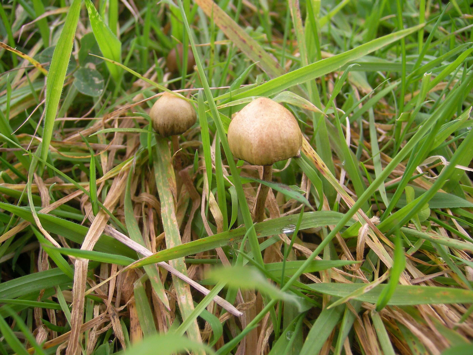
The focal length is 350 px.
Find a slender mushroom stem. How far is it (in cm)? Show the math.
Pixel: (262, 194)
Edges: (257, 221), (268, 165)
Size in the image = √((268 − 257)² + (221 − 165)²) = 57 px
Physical size ≈ 1.5 cm
Depth = focal length × physical size / size in the image = 350 × 1.5 / 57 = 9.2 cm
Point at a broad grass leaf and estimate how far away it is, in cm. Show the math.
Pixel: (241, 231)
Edges: (137, 263), (339, 212)
Size in the image = √((339 − 137)² + (263 − 212)²) = 208 px
Physical size ≈ 5.4 cm
Depth = focal length × physical size / size in the image = 350 × 5.4 / 208 = 9.1 cm
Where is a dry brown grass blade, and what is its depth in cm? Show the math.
Pixel: (173, 228)
Edges: (157, 136), (191, 339)
Size in the image = √((191 − 157)² + (339 − 136)²) = 206 px
Physical size ≈ 5.8 cm
Depth = focal length × physical size / size in the image = 350 × 5.8 / 206 = 9.9 cm
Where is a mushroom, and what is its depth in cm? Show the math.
Pixel: (264, 140)
Edges: (261, 220), (266, 97)
Size in the image = √((266 − 261)² + (220 − 97)²) = 123 px
Physical size ≈ 2.8 cm
Depth = focal length × physical size / size in the image = 350 × 2.8 / 123 = 8.0 cm
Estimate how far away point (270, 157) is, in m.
0.078
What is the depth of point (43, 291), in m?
0.091
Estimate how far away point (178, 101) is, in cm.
10.5
